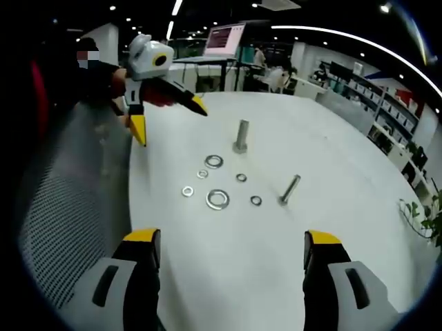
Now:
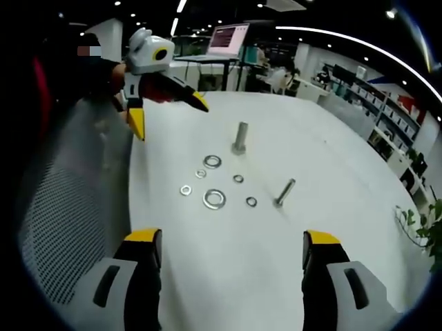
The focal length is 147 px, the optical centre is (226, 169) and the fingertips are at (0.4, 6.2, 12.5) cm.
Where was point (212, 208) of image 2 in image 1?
[216, 209]
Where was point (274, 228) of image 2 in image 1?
[280, 226]
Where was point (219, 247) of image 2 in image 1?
[225, 249]
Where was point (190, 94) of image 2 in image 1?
[190, 99]
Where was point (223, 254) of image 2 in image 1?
[228, 255]
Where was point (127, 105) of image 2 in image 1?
[128, 112]
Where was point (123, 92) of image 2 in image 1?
[125, 98]
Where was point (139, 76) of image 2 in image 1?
[139, 82]
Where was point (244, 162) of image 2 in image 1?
[246, 161]
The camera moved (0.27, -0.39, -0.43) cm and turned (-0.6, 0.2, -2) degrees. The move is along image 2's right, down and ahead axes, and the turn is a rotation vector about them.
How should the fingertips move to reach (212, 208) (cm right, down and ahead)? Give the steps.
Match in image 1: (216, 209)
Lens distortion: small
Corrected for the turn = (216, 209) rotated by (0.6, -0.2, 2) degrees = (214, 207)
Parallax in x = 214 - 212 = 2 px, too small to triangulate
Depth by eye ≈ 21.2 cm
Right of the camera ≈ -2.0 cm
Down from the camera ≈ 5.9 cm
From the fingertips = (right, down, depth) - fingertips = (-2.0, 5.9, 21.2) - (0.4, 6.2, 12.5) = (-2.4, -0.3, 8.7) cm
If I closed now, would that point be between the fingertips? no
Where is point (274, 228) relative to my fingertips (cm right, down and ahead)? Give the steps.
Match in image 1: (280, 226)
Lens distortion: small
Corrected for the turn = (280, 226) rotated by (0.6, -0.2, 2) degrees = (277, 226)
Parallax in x = 277 - 274 = 3 px, too small to triangulate
Depth by eye ≈ 19.8 cm
Right of the camera ≈ 7.2 cm
Down from the camera ≈ 8.9 cm
From the fingertips = (right, down, depth) - fingertips = (7.2, 8.9, 19.8) - (0.4, 6.2, 12.5) = (6.8, 2.7, 7.3) cm
If I closed now, would that point be between the fingertips? no
